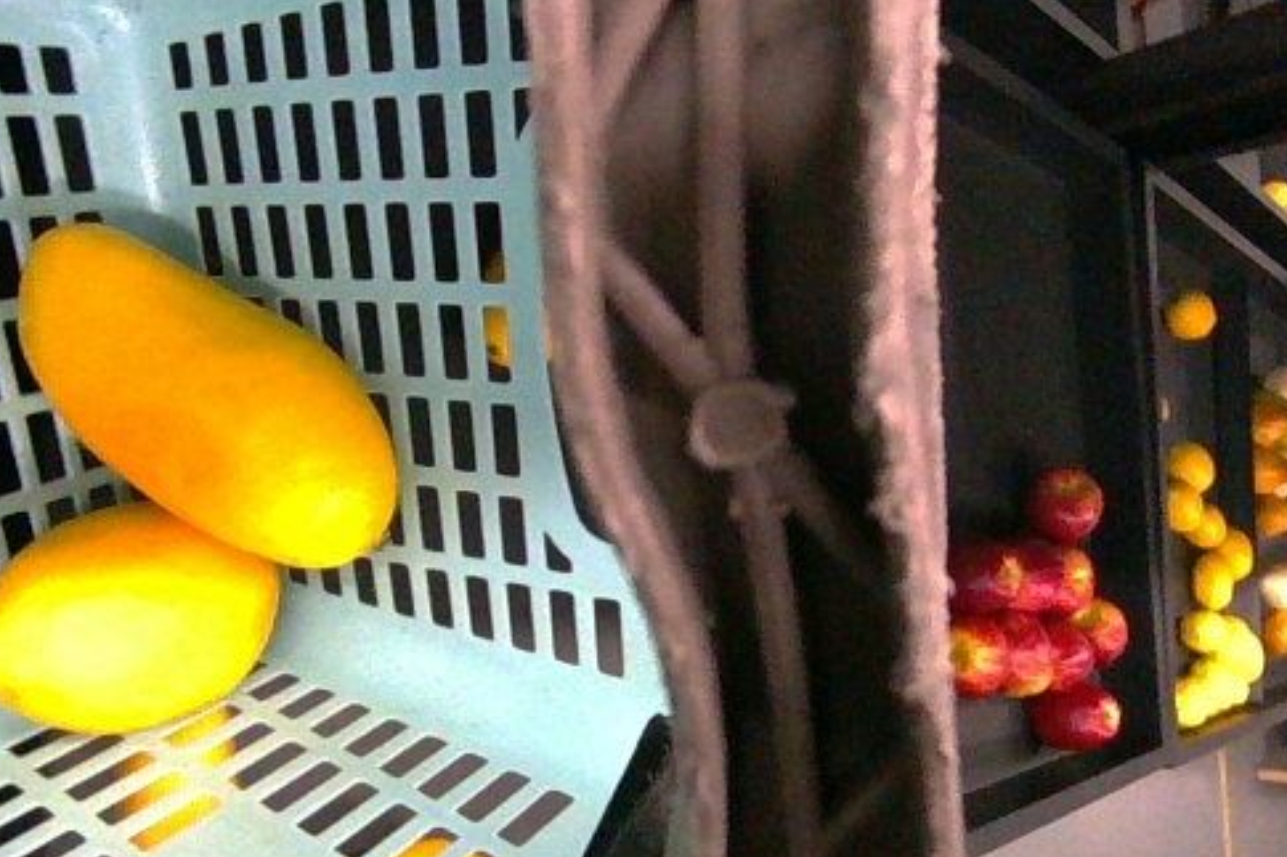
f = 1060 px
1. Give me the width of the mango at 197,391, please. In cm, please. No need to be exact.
about 6 cm
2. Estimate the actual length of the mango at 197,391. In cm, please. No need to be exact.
about 11 cm
